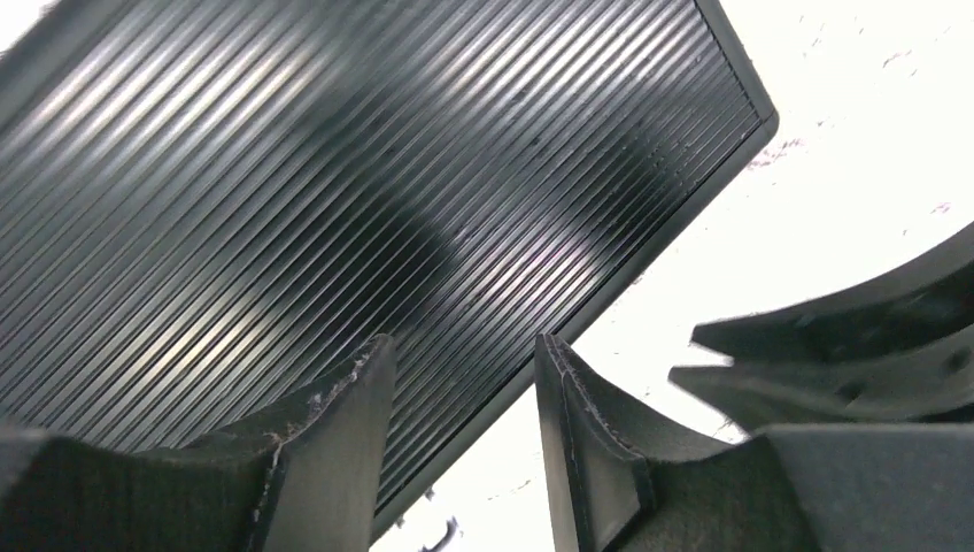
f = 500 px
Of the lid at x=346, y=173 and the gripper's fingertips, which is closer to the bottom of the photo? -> The gripper's fingertips.
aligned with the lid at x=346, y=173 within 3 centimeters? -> No.
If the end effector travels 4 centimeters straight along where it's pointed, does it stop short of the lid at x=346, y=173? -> Yes.
